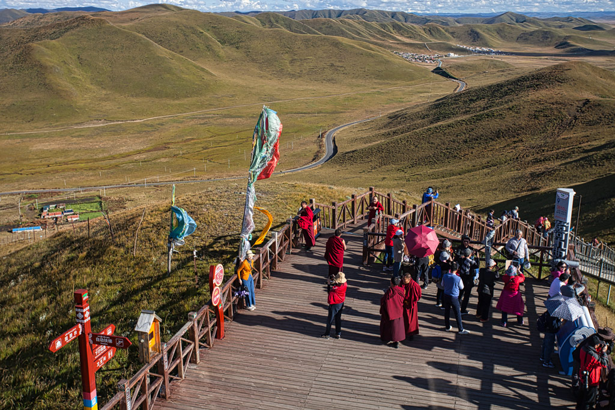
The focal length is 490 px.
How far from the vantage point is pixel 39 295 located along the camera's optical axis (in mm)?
17422

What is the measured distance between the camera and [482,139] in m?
55.9

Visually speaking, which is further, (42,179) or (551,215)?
(42,179)

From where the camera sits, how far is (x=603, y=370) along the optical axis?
8.16 m

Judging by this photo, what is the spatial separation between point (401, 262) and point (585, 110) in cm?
5296

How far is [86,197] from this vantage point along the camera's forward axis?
4953 cm

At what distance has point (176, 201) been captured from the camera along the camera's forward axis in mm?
25984

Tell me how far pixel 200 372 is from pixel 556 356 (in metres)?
7.22

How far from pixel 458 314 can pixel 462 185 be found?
33.9m

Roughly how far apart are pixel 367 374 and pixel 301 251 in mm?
6940

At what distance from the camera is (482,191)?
4038 cm

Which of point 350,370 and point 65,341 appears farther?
point 350,370

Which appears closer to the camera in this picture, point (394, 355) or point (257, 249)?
point (394, 355)

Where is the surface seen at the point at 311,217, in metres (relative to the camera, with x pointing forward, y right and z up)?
(15.93, 0.13, -0.39)

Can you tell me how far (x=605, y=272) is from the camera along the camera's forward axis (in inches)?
713

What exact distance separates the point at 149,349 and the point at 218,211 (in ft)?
45.3

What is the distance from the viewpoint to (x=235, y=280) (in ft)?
39.5

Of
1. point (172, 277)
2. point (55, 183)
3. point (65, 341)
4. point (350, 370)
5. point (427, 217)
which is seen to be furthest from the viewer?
point (55, 183)

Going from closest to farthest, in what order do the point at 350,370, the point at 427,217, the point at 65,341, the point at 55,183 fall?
the point at 65,341 → the point at 350,370 → the point at 427,217 → the point at 55,183

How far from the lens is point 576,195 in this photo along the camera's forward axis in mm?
32812

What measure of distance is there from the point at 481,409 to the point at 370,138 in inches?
2485

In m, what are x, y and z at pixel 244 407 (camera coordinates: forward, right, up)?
(8.77, -1.13, -3.60)

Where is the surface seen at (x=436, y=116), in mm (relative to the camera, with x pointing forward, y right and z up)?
(70938, 18600, 12774)
